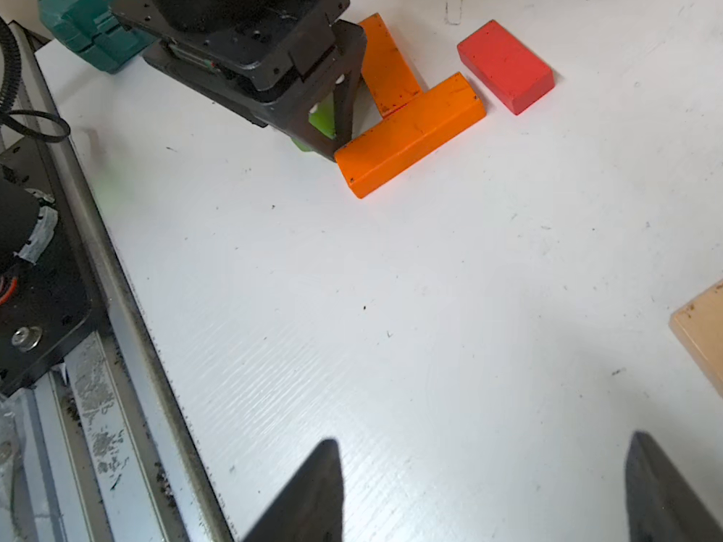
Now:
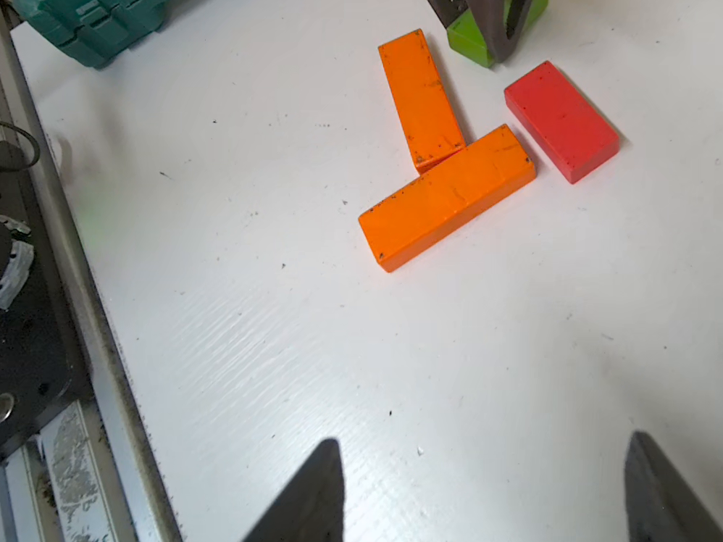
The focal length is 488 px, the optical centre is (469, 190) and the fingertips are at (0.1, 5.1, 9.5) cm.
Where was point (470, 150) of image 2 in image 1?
[427, 94]
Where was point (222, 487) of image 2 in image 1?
[221, 381]
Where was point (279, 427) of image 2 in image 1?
[271, 331]
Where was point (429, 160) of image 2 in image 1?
[392, 108]
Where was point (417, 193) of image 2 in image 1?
[383, 130]
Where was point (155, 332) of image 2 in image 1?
[163, 271]
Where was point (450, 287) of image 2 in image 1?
[413, 204]
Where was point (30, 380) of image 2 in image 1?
[55, 314]
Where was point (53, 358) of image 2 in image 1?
[75, 296]
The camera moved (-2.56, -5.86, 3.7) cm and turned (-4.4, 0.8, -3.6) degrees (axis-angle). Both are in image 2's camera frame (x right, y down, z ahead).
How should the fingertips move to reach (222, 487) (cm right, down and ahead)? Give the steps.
Same point in image 1: (221, 381)
Lens distortion: small
Without the rotation = (221, 381) rotated by (4.4, -0.8, 3.6) degrees = (209, 325)
Disparity in y = 325 - 487 = -162 px
Pixels from centre = 325 - 190 = 135 px
Depth = (focal length × move down - pixels from centre × move ahead) / disparity = (488 × (-5.86) - 135 × 3.7) / (-162) = (-2859.68 - 499.5) / (-162) = -3359.18 / (-162) = 20.7 cm
Right of the camera ≈ -10.6 cm
Down from the camera ≈ 11.8 cm
From the fingertips = (right, down, depth) - fingertips = (-10.6, 11.8, 20.7) - (0.1, 5.1, 9.5) = (-10.7, 6.7, 11.2) cm
Between the fingers? no
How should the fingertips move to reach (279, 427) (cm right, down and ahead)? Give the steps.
Same point in image 1: (271, 331)
Lens distortion: small
Without the rotation = (271, 331) rotated by (4.4, -0.8, 3.6) degrees = (259, 279)
Disparity in y = 279 - 427 = -148 px
Pixels from centre = 279 - 190 = 89 px
Depth = (focal length × move down - pixels from centre × move ahead) / disparity = (488 × (-5.86) - 89 × 3.7) / (-148) = (-2859.68 - 329.3) / (-148) = -3188.98 / (-148) = 21.5 cm
Right of the camera ≈ -8.4 cm
Down from the camera ≈ 9.8 cm
From the fingertips = (right, down, depth) - fingertips = (-8.4, 9.8, 21.5) - (0.1, 5.1, 9.5) = (-8.5, 4.7, 12.0) cm
Between the fingers? no
